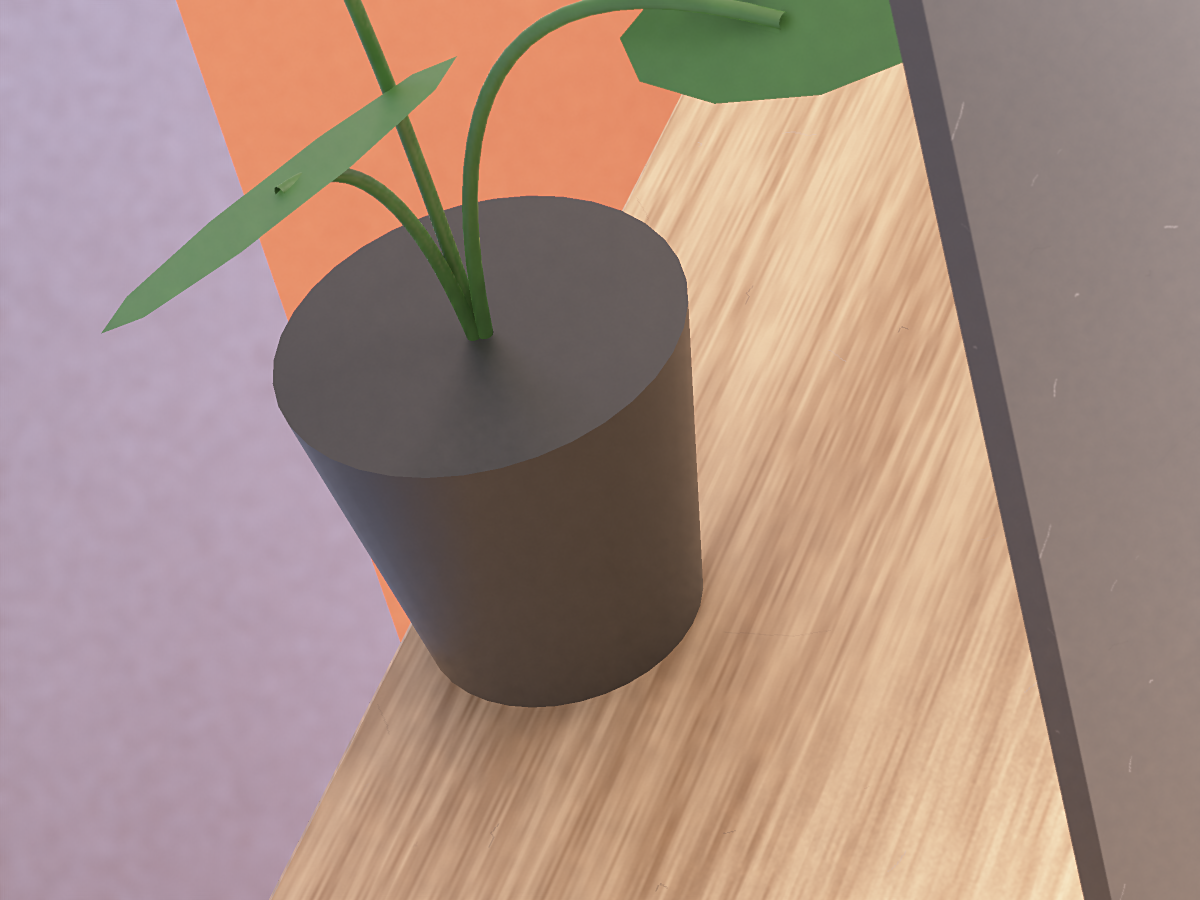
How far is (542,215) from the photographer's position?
112.3 cm

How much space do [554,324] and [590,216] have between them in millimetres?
43

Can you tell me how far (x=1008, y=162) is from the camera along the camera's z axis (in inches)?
26.98

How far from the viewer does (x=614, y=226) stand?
1.113 meters

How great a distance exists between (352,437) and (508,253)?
0.074 metres

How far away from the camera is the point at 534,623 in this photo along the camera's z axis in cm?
110.0

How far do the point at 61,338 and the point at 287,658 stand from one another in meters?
0.219

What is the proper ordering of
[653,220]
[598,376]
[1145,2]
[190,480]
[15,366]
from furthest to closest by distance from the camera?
[190,480] → [15,366] → [653,220] → [598,376] → [1145,2]

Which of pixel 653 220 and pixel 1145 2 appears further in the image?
pixel 653 220

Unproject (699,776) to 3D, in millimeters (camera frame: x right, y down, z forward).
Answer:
(25, 83, 1097)

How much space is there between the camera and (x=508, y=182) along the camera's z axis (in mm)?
2566

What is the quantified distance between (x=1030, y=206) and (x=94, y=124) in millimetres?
825

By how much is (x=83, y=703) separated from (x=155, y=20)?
240 millimetres

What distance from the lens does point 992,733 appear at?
3.560 ft

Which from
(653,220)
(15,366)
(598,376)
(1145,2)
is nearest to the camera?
(1145,2)

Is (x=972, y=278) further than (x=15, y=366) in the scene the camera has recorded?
No

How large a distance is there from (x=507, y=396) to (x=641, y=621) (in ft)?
0.261

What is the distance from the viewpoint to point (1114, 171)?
70.5 centimetres

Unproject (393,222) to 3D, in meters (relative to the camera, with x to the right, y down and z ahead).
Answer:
(-0.123, -0.135, 2.561)

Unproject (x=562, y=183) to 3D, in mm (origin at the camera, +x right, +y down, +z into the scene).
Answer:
(-22, -158, 2553)

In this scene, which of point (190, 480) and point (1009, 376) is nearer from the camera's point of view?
point (1009, 376)

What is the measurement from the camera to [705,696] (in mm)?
1118

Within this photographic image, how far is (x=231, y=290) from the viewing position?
1.578 m
